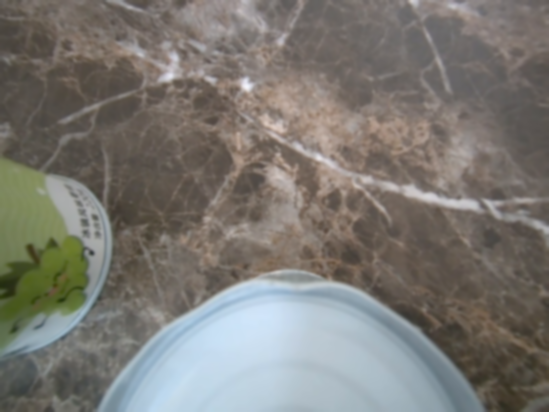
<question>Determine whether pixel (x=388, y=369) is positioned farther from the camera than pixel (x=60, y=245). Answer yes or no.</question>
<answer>no</answer>
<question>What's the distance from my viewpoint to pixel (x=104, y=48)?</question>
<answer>13.6 centimetres</answer>
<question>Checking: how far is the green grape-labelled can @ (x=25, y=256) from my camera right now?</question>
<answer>7.7 centimetres</answer>
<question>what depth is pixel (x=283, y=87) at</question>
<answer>12.4 centimetres</answer>
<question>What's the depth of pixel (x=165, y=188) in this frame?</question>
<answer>11.7 centimetres</answer>
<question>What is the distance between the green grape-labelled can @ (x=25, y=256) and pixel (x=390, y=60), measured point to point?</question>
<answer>17.4 centimetres</answer>
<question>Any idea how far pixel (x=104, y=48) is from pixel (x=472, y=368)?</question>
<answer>23.6 centimetres</answer>
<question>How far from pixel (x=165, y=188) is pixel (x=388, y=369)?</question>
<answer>11.4 centimetres</answer>
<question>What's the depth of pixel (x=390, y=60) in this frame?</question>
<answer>12.3 centimetres</answer>
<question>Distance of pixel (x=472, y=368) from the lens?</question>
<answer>9.2 centimetres</answer>
